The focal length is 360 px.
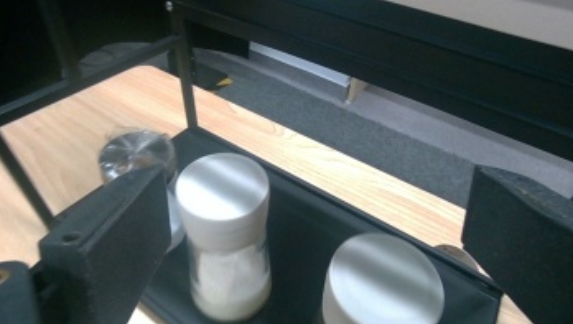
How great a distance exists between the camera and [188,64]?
0.41 m

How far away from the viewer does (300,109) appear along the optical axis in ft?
5.66

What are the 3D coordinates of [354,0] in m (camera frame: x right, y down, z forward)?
(0.050, -0.118, 0.260)

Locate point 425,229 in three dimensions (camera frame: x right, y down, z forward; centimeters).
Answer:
(14.9, 7.2, 38.5)

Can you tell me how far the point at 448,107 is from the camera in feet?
0.85

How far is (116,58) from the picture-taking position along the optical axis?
0.35 metres

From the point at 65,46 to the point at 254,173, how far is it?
0.20m

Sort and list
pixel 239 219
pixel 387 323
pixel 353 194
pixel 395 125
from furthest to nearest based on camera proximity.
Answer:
pixel 395 125 > pixel 353 194 > pixel 239 219 > pixel 387 323

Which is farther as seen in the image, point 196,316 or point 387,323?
point 196,316

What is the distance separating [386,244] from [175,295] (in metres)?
0.19

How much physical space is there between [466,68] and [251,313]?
0.24 meters

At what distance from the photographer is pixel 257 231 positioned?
0.23 metres

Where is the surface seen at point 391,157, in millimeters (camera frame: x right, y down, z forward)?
(440, -21, 1509)

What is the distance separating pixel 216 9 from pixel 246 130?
194mm

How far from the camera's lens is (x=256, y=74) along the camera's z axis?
1.96 meters

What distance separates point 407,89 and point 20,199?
40.0 cm

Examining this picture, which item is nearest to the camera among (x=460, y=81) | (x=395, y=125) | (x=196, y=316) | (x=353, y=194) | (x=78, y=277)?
(x=78, y=277)

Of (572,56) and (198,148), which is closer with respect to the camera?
(572,56)

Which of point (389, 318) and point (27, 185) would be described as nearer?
point (389, 318)

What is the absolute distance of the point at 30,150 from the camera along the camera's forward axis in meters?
0.43

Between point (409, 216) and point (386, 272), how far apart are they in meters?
0.23

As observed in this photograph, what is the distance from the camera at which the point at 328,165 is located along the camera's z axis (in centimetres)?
45.6

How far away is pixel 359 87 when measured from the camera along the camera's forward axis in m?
1.87
